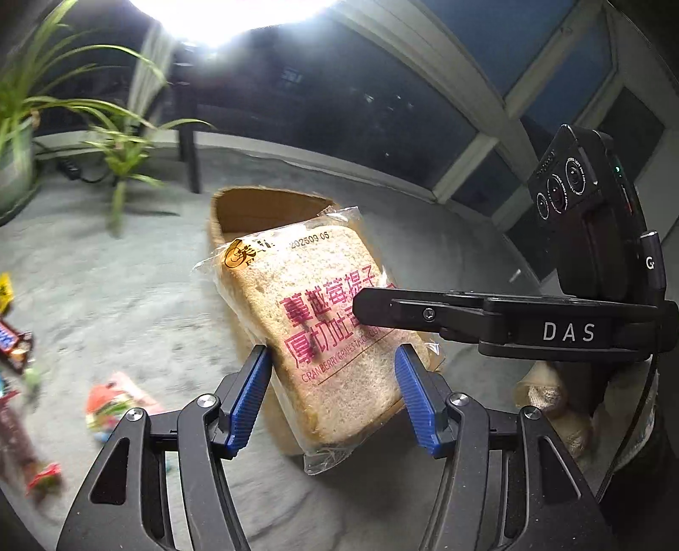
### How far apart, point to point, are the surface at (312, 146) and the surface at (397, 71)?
25.4 centimetres.

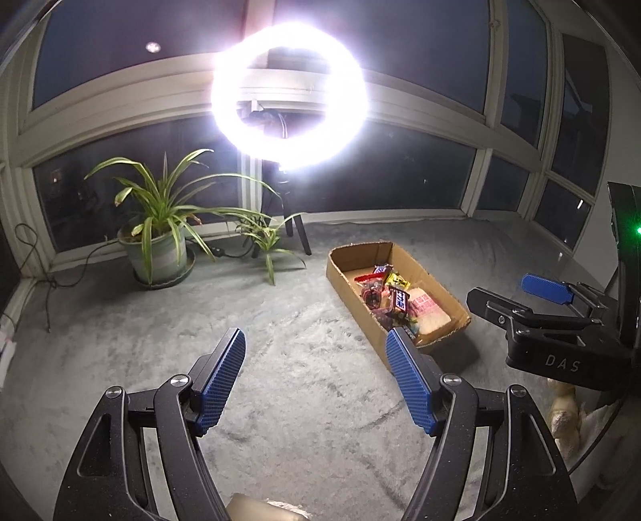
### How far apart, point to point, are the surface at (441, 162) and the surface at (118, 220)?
101.6 centimetres.

